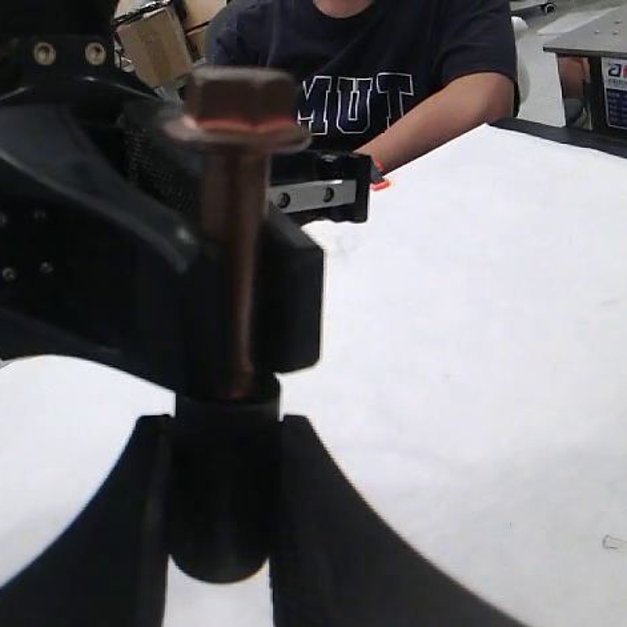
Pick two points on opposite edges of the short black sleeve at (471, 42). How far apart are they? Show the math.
Actual span: about 9.3 cm
Edges: (439, 42), (514, 42)
Apparent span = 514 - 439 = 75 px
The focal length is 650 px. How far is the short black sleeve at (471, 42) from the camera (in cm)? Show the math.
Distance = focal length * actual span / apparent span = 650 * 9.3 / 75 = 80.6 cm
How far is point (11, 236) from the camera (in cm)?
12.2
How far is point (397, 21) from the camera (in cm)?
88.6
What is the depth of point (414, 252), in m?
0.549
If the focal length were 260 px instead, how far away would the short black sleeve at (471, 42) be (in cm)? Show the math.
Distance = focal length * actual span / apparent span = 260 * 9.3 / 75 = 32.2 cm
